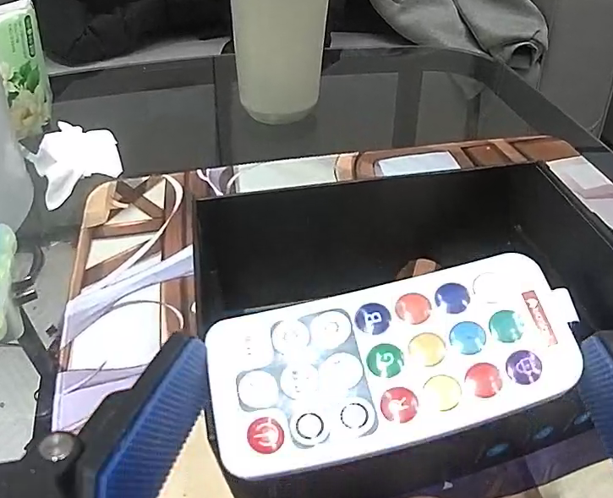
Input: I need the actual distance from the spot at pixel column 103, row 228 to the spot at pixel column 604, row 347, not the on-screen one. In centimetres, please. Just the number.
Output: 31
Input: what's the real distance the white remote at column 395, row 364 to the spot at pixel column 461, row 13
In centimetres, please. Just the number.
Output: 89
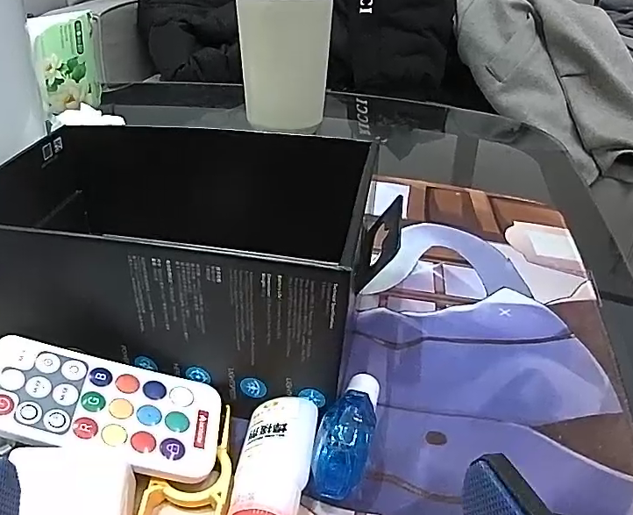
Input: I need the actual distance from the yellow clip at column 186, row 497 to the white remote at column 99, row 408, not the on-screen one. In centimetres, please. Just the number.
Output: 4
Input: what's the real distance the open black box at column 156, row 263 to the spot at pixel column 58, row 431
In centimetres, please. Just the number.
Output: 6
